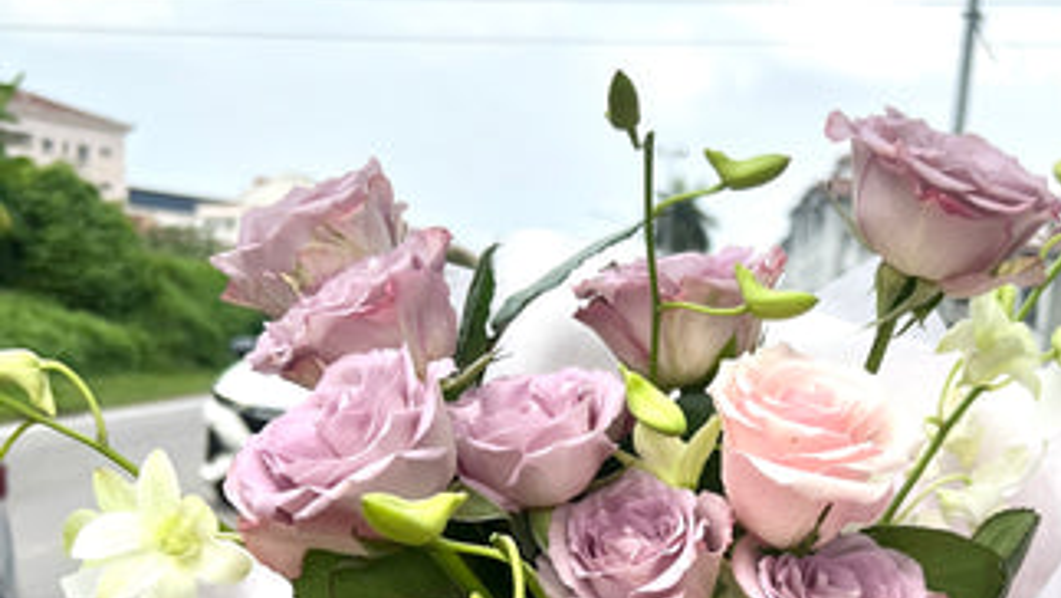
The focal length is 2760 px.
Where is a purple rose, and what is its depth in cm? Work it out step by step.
Location: (941, 198)
Endpoints: (826, 133), (1026, 244)
Size in the image = √((1026 − 826)² + (244 − 133)²) = 229 px
Physical size ≈ 8.7 cm
Distance from the camera = focal length × physical size ÷ size in the image = 2760 × 8.7 ÷ 229 = 104.9 cm
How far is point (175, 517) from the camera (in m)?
1.024
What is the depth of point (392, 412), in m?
0.964
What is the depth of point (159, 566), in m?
1.025
